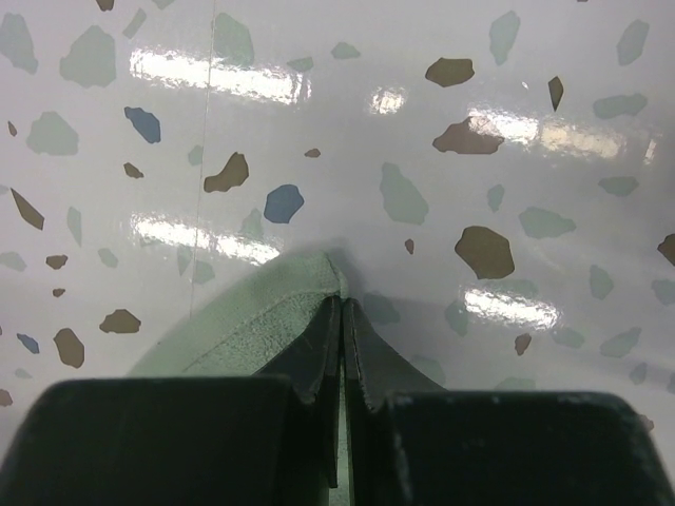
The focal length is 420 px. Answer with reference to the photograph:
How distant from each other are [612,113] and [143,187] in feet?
0.52

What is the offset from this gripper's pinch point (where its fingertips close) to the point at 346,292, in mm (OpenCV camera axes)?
(2, -6, 0)

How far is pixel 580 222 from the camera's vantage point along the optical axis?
131 mm

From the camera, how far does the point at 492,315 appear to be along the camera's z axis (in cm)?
14.4

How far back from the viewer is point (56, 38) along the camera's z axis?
142mm

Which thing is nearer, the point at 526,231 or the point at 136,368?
the point at 526,231

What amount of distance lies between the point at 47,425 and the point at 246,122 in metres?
0.12

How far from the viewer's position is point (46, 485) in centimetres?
2.9

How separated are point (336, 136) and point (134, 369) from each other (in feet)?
0.43

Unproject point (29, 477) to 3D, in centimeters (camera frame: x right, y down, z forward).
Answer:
(-2.3, 1.6, 2.9)

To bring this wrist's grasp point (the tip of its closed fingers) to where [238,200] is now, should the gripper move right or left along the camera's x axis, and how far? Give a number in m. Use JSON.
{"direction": "left", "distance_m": 0.037}

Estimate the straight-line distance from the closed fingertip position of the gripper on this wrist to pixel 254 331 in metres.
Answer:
0.04

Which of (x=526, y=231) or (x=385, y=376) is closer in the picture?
(x=385, y=376)

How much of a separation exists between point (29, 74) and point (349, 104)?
11.7cm

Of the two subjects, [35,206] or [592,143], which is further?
[35,206]

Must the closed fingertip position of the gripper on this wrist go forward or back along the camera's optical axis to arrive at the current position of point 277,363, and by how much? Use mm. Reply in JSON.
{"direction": "back", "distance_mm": 62}

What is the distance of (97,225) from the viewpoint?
0.16m

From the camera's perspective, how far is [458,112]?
128mm

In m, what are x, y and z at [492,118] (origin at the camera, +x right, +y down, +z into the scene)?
(0.045, -0.043, 0.127)

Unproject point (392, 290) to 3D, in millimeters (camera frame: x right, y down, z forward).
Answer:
(17, 11, 148)

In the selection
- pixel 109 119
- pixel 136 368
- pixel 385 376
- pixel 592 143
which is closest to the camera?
pixel 385 376

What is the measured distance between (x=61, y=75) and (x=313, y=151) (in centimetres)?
9.5

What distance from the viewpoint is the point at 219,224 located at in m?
0.15

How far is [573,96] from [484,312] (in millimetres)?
73

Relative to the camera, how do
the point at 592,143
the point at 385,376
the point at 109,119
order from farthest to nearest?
the point at 109,119
the point at 592,143
the point at 385,376

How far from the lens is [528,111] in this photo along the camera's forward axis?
12.5 cm

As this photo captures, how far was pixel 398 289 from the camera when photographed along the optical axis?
14.7cm
